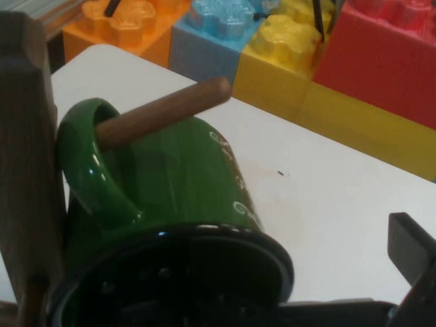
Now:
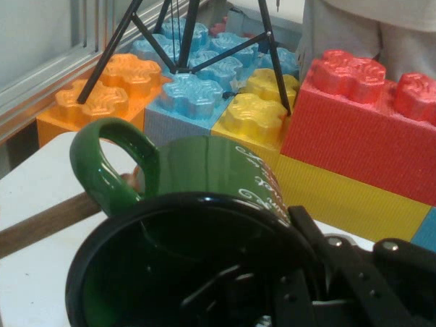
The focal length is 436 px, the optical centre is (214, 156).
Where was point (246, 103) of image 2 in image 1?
[279, 26]
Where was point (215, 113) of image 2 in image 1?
[245, 35]
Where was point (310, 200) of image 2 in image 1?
[337, 131]
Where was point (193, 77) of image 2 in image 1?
out of view
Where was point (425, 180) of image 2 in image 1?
out of view
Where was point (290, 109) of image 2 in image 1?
[324, 34]
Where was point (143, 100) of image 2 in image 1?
[171, 16]
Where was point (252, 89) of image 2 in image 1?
[285, 10]
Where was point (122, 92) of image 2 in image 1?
[150, 6]
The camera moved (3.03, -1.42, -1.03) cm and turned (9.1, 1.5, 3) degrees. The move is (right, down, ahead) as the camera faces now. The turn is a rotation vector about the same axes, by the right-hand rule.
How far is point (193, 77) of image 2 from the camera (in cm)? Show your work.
Match in image 1: out of view, so can't triangulate
Depth ≈ 101.2 cm
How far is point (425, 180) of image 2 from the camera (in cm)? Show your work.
Match in image 1: out of view, so can't triangulate
Depth ≈ 81.6 cm
